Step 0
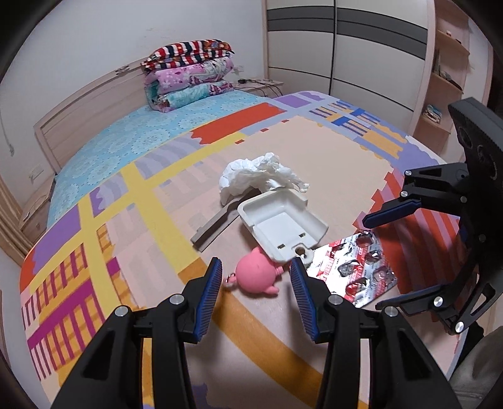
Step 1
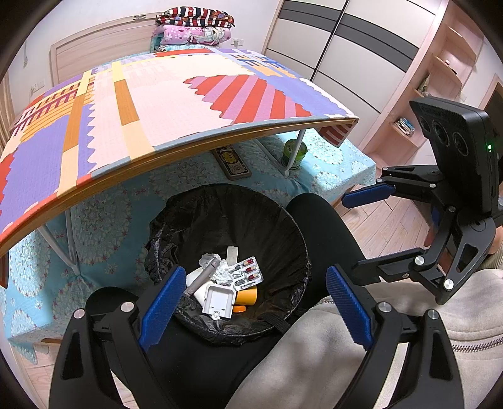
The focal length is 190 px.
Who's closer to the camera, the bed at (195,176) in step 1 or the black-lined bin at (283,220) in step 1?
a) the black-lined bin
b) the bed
a
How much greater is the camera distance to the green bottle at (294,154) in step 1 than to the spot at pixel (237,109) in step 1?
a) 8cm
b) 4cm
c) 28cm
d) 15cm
c
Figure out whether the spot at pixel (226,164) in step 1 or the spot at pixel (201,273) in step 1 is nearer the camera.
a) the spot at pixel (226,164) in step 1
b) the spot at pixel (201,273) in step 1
b
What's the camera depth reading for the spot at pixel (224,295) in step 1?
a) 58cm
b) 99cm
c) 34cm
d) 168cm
c
